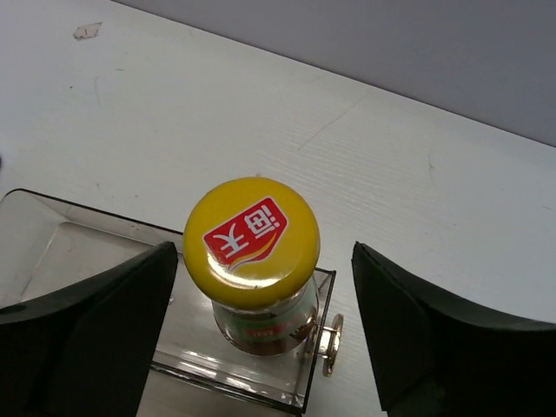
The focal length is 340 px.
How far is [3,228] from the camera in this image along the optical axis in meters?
0.229

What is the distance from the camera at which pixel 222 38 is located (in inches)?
14.11

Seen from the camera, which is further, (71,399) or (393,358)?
(393,358)

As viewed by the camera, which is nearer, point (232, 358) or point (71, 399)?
point (71, 399)

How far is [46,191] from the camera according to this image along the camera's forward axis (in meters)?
0.293

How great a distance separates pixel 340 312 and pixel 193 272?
0.201 m

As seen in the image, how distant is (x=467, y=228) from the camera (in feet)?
0.925

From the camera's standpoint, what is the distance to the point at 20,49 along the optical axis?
0.353m

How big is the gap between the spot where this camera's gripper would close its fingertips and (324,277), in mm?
69

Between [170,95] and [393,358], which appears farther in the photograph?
[170,95]

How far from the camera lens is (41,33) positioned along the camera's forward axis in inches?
14.23

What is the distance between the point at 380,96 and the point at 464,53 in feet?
0.259

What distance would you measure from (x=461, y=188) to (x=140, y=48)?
0.346 metres

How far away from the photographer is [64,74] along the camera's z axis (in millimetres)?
341

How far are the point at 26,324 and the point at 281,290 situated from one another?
50 mm

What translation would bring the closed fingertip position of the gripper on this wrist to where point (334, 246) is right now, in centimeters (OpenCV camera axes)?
(5.2, 1.0, 12.7)

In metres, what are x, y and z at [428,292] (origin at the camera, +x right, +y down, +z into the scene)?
(0.040, 0.021, 0.091)

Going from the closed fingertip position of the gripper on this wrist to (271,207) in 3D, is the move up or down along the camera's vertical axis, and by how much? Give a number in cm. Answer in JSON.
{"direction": "up", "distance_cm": 1.8}

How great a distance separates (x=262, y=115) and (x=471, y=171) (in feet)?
0.644

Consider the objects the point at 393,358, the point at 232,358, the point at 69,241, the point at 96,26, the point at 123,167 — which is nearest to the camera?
the point at 393,358

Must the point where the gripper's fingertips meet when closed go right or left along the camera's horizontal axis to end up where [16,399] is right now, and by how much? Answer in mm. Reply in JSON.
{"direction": "left", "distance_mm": 44}

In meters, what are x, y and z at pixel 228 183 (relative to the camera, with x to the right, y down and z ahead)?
(-0.013, -0.008, 0.086)

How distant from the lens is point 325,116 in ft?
1.058

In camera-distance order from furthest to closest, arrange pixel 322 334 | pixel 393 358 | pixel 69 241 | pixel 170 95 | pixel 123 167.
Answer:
pixel 170 95 → pixel 123 167 → pixel 69 241 → pixel 322 334 → pixel 393 358

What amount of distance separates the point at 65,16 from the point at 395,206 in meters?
0.405

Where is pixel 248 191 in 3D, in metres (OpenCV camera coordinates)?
(-0.007, -0.005, 0.083)

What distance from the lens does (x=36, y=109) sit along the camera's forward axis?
325 mm
